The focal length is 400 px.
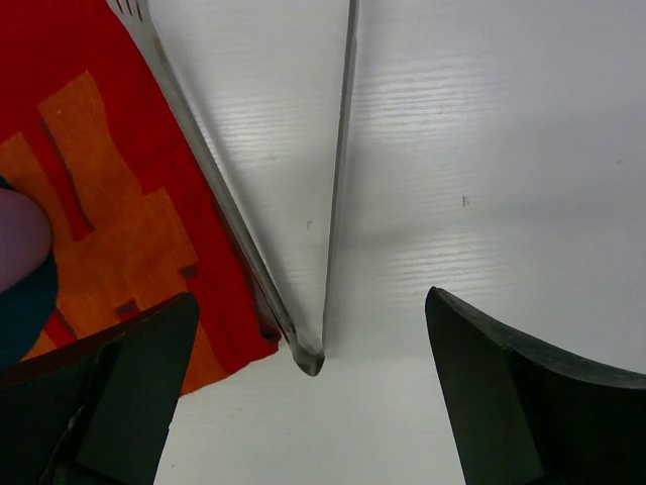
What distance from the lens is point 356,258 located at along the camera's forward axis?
0.242m

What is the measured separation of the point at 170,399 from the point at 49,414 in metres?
0.054

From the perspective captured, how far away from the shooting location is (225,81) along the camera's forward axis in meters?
0.223

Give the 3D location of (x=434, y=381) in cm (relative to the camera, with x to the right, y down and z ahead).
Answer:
(7.1, 8.8, 25.7)

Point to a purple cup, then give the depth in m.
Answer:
(19, 243), 0.223 m

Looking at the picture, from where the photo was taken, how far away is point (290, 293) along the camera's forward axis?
25.1cm

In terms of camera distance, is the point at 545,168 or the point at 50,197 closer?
the point at 545,168

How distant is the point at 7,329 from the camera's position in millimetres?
268

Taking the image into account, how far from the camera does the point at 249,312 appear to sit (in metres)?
0.240

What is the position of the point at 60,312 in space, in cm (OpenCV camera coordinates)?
(-17.4, 4.4, 26.0)

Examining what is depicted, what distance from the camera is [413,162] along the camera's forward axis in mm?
226

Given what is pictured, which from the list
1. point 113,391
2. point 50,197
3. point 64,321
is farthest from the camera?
point 64,321

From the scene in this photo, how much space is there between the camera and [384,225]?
0.236 metres

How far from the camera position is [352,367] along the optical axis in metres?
0.260

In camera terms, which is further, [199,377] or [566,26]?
[199,377]

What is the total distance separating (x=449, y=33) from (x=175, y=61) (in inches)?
5.94

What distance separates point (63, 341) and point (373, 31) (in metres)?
0.274

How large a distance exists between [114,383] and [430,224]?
0.608ft
